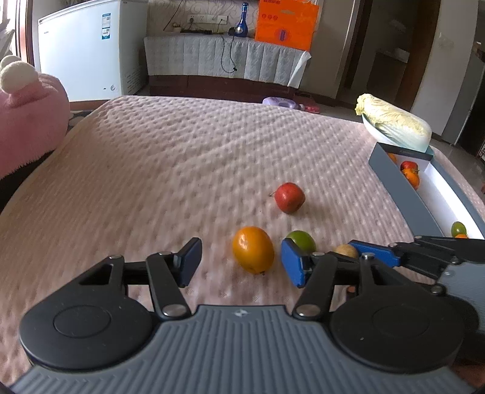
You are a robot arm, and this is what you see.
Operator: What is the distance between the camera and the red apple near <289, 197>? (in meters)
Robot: It's 0.224 m away.
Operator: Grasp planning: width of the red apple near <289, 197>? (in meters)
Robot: About 0.031 m across.
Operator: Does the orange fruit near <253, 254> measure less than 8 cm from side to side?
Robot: yes
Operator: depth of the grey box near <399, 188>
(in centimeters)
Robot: Approximately 26.5 cm.
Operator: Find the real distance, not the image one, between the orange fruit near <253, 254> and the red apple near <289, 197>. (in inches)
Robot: Estimated: 3.1 in.
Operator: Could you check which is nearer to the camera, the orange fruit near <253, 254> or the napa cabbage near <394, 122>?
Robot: the orange fruit
